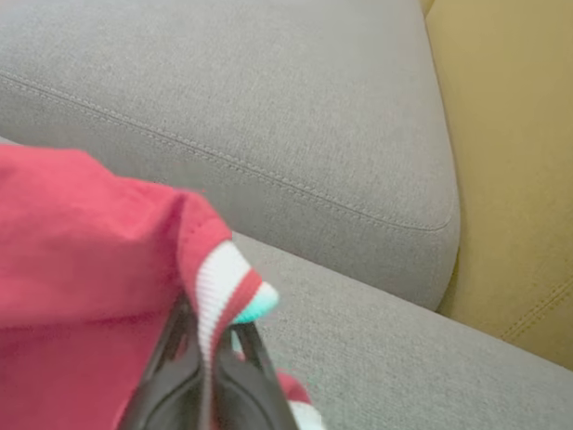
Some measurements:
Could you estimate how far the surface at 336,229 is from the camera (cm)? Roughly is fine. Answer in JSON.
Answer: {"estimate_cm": 42}
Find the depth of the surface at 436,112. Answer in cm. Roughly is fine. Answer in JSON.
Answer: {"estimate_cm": 63}
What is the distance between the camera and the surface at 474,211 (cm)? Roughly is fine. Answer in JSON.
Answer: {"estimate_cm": 51}
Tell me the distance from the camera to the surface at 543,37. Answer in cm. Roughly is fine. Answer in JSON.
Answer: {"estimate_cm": 55}
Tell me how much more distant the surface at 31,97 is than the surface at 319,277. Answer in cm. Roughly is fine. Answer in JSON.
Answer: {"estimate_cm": 11}
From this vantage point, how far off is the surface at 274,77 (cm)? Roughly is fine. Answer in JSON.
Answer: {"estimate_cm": 49}
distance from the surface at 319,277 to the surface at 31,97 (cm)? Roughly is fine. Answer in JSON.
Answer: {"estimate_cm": 31}
